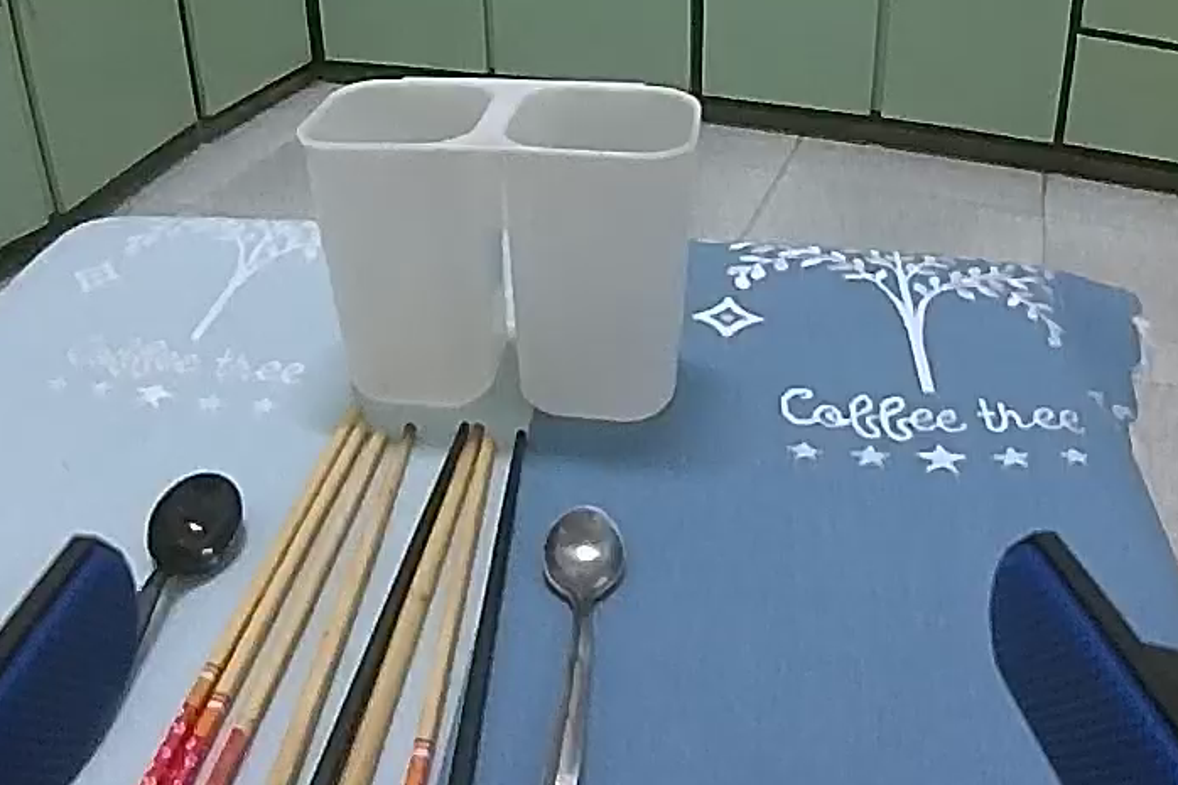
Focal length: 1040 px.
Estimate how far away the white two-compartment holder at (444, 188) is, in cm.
39.9
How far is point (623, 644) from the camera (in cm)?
31.7
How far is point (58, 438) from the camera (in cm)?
41.3
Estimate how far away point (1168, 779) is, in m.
0.067
